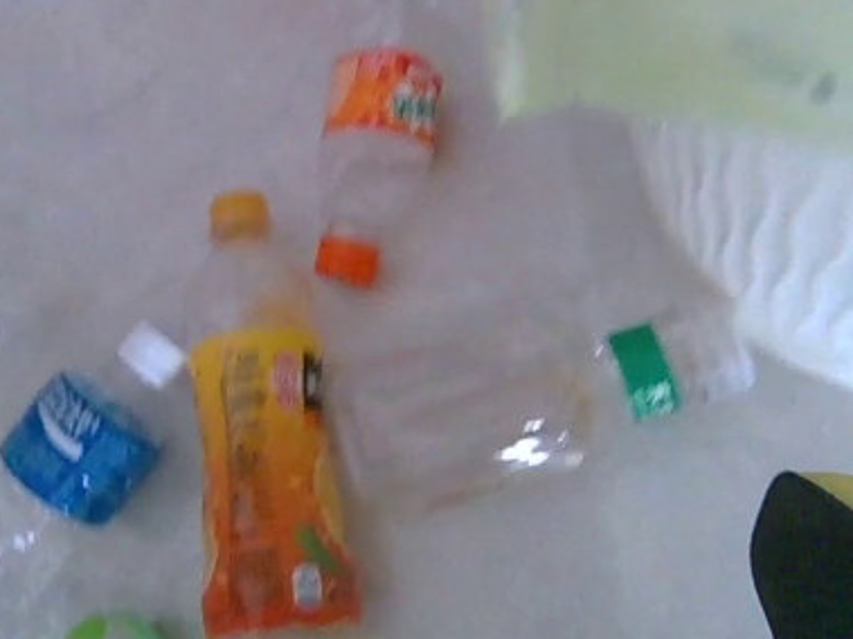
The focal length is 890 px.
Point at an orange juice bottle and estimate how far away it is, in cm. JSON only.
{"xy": [280, 561], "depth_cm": 34.2}
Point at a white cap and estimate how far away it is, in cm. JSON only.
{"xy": [145, 352], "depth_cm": 41.8}
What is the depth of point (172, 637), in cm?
39.9
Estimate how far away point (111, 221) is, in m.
0.517
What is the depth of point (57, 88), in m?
0.581
